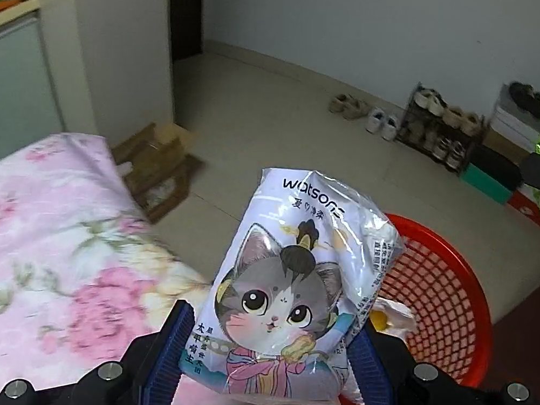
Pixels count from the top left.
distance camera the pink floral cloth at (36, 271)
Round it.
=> 22 cm, roughly.
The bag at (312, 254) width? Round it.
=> Roughly 5 cm.
